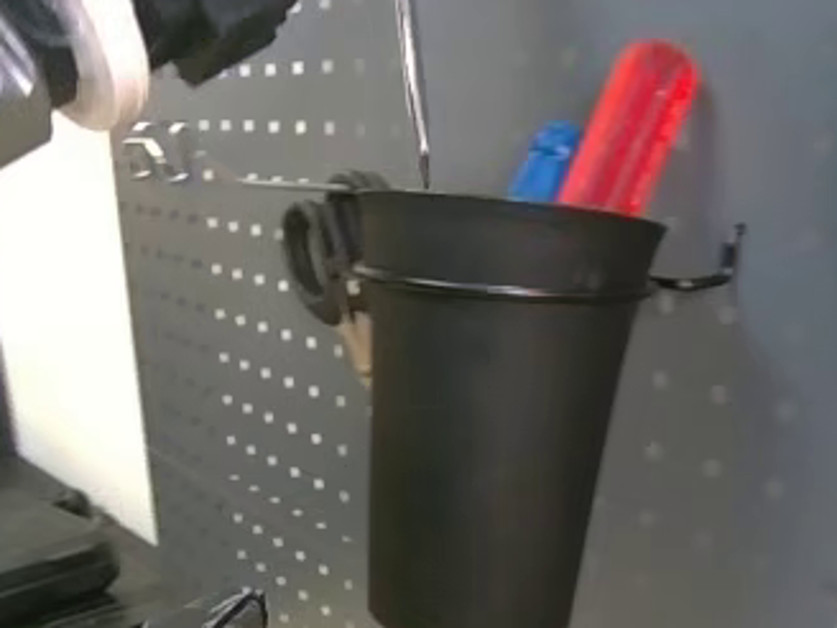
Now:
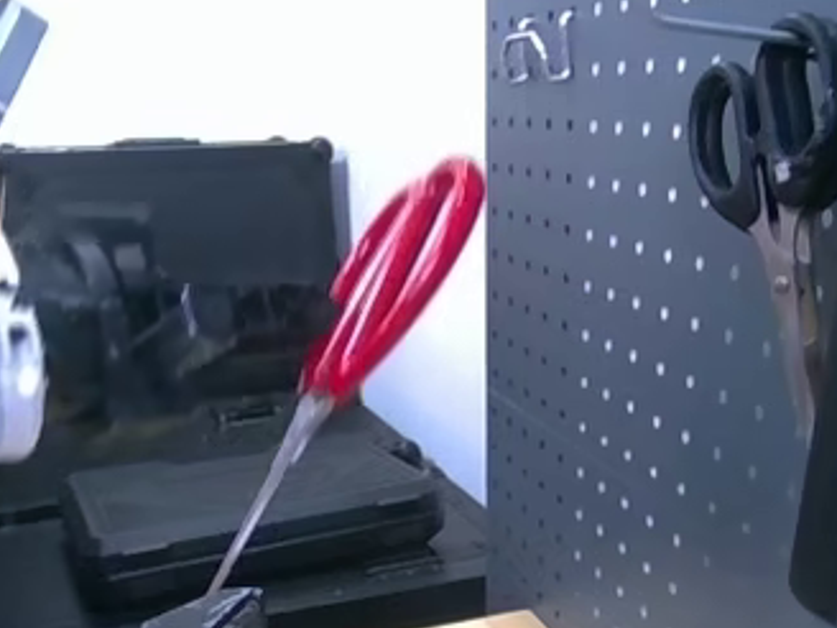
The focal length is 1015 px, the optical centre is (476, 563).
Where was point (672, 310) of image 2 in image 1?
[295, 379]
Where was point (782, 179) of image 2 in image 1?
[354, 293]
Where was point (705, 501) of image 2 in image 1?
[341, 535]
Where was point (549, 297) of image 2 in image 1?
[192, 365]
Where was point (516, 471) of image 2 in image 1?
[181, 519]
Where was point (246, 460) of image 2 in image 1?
out of view
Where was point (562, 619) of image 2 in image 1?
out of view
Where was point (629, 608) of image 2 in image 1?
out of view
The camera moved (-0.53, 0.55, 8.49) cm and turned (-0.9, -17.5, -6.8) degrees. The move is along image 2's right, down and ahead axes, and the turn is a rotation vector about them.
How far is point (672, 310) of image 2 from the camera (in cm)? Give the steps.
Match in image 1: (295, 379)
Lens distortion: small
Corrected for the turn = (295, 379) rotated by (0.9, 17.5, 6.8) degrees = (631, 362)
Parallax in y = 362 - 310 = 52 px
Pixels from centre = 362 - 563 = -201 px
Depth = (focal length · move down - pixels from centre · move ahead) / parallax = (1015 · 0.55 - (-201) · 8.49) / 52 = (558.25 - (-1706.49)) / 52 = 2264.74 / 52 = 43.6 cm
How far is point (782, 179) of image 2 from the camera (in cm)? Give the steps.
Match in image 1: (354, 293)
Lens distortion: small
Corrected for the turn = (354, 293) rotated by (0.9, 17.5, 6.8) degrees = (701, 277)
Parallax in y = 277 - 179 = 98 px
Pixels from centre = 277 - 563 = -286 px
Depth = (focal length · move down - pixels from centre · move ahead) / parallax = (1015 · 0.55 - (-286) · 8.49) / 98 = (558.25 - (-2428.14)) / 98 = 2986.39 / 98 = 30.5 cm
